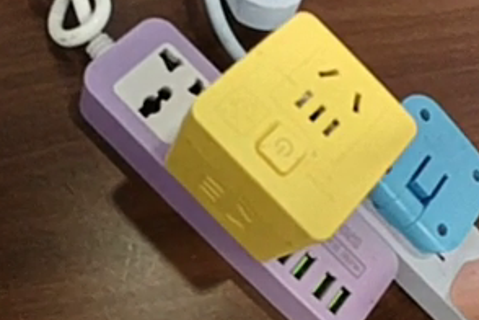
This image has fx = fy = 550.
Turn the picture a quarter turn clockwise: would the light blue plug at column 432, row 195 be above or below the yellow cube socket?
Below

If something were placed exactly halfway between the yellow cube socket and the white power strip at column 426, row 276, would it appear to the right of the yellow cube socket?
Yes

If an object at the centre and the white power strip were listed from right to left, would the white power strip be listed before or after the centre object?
Before

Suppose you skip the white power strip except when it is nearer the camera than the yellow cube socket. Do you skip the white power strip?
Yes

